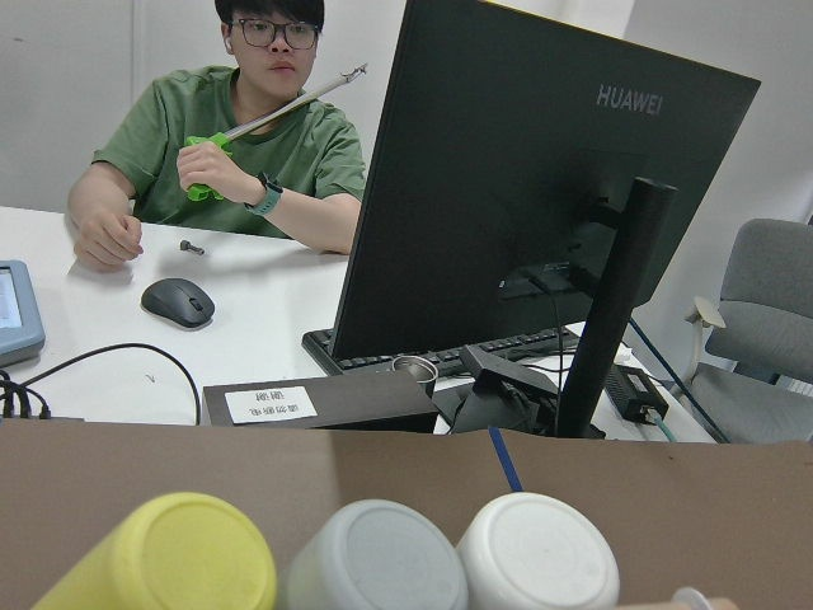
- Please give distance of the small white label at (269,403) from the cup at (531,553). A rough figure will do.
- About 40 cm
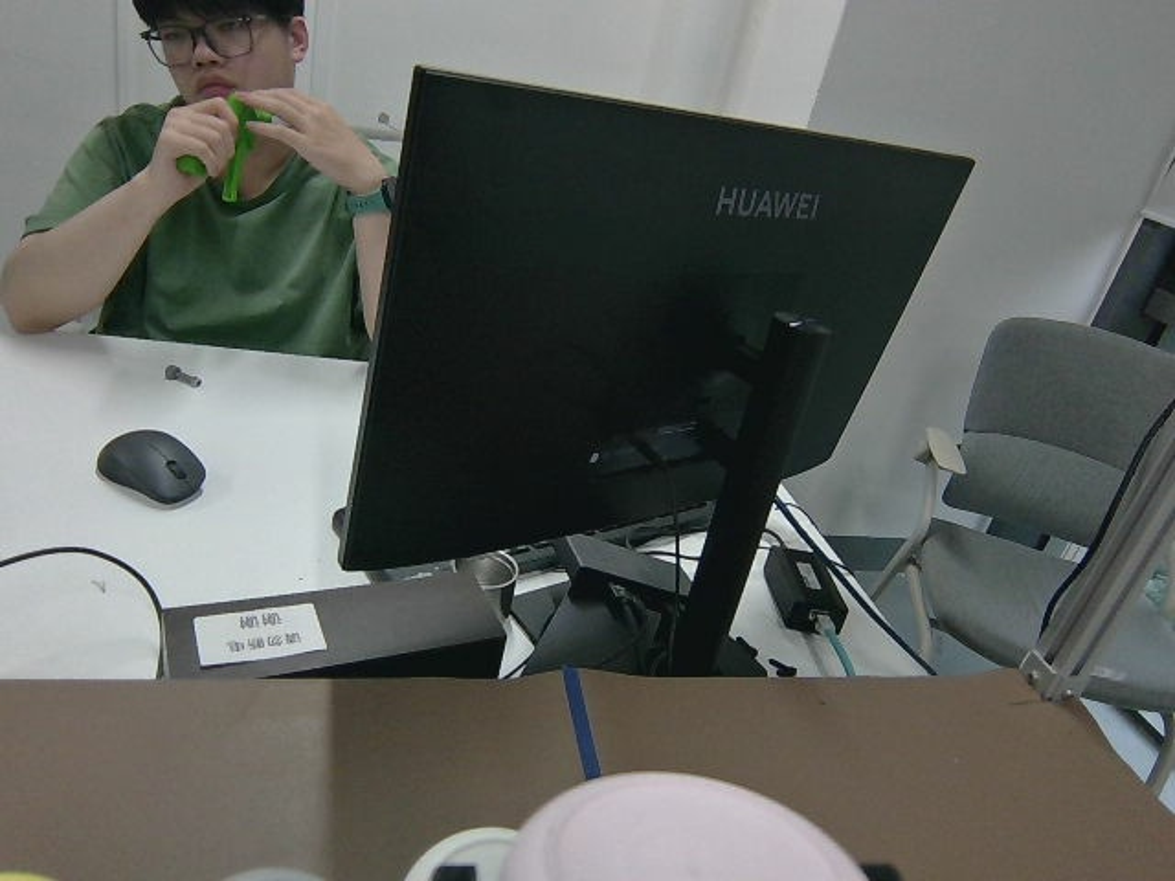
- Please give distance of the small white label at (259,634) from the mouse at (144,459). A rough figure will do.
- About 31 cm
